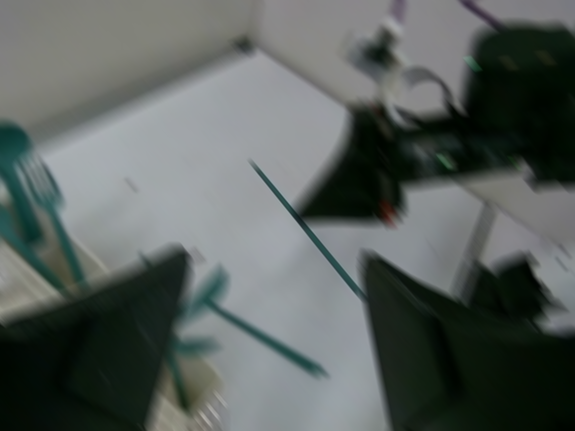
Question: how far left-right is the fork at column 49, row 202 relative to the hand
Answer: left by 21.2 cm

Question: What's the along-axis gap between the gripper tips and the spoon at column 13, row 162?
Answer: 16.3 cm

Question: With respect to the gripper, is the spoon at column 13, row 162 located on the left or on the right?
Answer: left

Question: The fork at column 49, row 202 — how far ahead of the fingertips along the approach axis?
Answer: 13.0 cm

